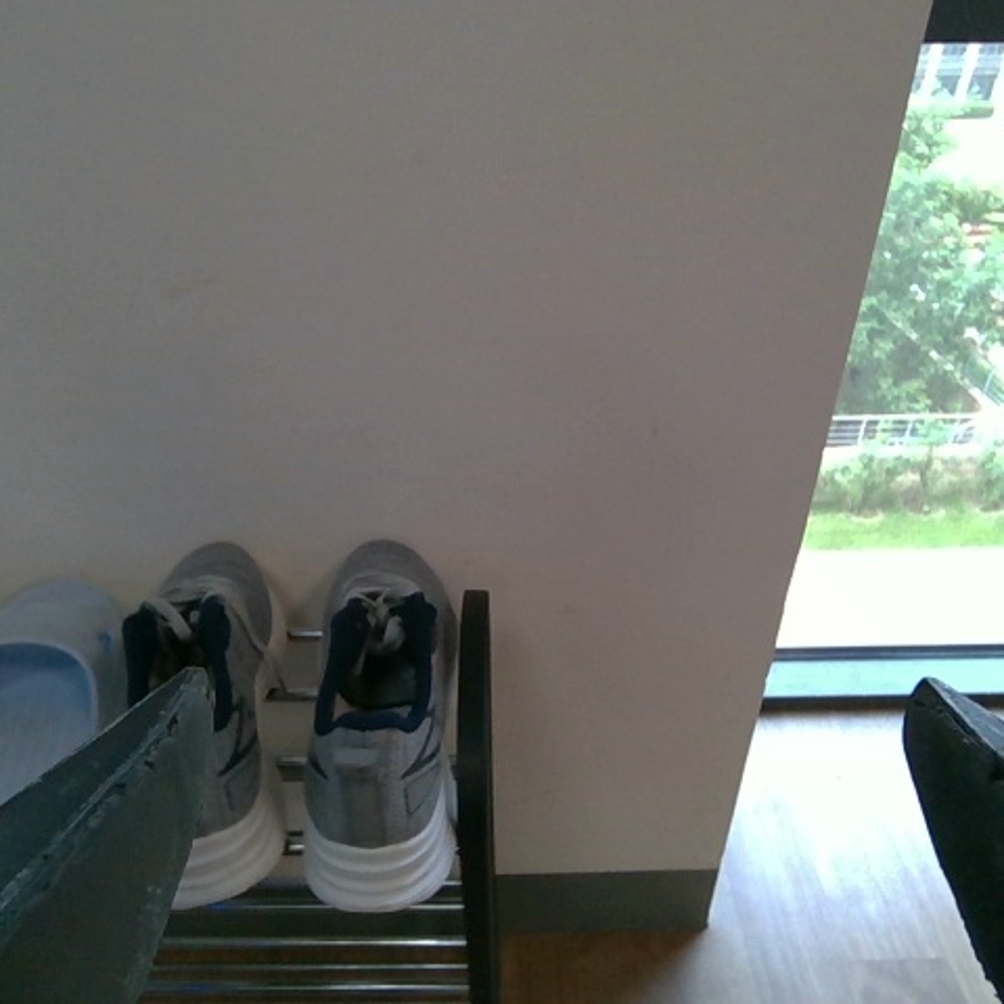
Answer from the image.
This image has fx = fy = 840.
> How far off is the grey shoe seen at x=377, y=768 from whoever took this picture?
45.9 cm
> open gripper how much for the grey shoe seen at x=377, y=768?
7.4 cm
